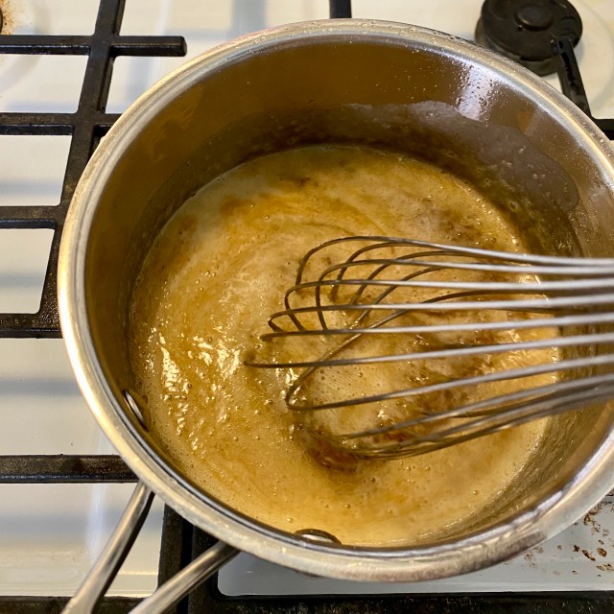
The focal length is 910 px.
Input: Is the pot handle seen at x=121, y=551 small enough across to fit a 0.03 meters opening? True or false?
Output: false
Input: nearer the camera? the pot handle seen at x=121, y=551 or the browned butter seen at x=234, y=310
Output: pot handle
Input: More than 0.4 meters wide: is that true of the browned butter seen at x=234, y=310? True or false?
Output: false
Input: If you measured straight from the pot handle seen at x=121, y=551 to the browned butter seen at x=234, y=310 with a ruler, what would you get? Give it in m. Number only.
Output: 0.145
